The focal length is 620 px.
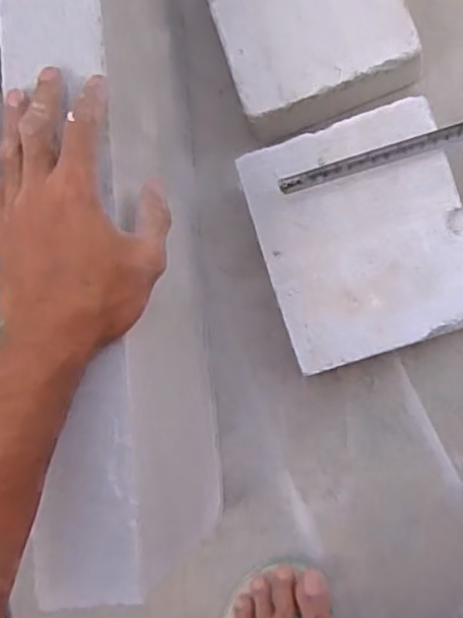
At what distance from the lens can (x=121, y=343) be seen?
41.8 cm

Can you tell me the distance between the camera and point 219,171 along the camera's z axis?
2.019 feet

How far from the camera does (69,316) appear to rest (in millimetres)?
377

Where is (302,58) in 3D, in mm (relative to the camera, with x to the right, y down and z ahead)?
(62, -210, 518)

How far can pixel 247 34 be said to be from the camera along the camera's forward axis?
530 millimetres

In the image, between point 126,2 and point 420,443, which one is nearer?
point 126,2

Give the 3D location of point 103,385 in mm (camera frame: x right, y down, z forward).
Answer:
(-79, 49, 410)

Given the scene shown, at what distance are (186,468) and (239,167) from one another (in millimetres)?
249

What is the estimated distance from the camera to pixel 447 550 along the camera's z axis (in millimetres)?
536

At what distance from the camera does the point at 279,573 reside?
0.55 metres

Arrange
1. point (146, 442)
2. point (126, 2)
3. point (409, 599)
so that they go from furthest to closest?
1. point (409, 599)
2. point (126, 2)
3. point (146, 442)

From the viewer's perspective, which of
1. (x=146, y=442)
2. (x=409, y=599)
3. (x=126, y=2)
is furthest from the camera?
(x=409, y=599)

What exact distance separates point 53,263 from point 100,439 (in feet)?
0.37

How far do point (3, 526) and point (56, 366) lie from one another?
0.287 ft

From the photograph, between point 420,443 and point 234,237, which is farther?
point 234,237

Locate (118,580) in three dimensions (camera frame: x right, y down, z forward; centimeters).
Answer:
(-6.9, 17.2, 40.4)

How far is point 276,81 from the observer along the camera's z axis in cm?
52.3

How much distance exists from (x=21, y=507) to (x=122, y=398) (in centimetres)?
8.7

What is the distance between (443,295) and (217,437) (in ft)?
0.83

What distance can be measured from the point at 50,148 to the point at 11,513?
0.718 ft

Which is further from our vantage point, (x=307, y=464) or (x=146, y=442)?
(x=307, y=464)

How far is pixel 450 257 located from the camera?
474mm

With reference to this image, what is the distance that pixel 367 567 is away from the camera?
0.55 metres
